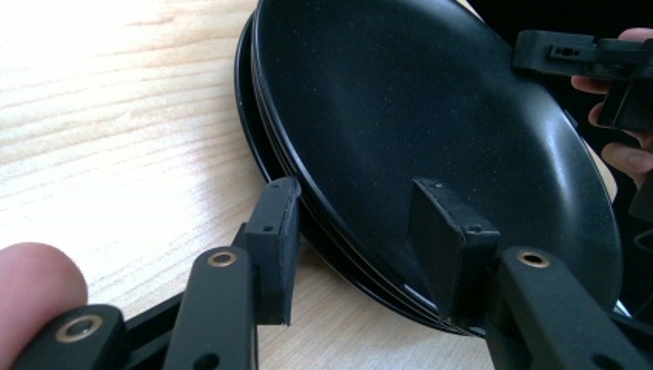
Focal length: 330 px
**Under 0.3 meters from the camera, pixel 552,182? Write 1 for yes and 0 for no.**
1

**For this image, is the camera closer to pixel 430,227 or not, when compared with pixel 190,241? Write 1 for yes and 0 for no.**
1

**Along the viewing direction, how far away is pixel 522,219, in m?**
~0.190 meters

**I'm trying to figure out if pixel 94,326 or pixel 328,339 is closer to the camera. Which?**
pixel 94,326

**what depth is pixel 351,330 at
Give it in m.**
~0.138 meters

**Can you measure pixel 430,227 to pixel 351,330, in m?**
~0.073 meters

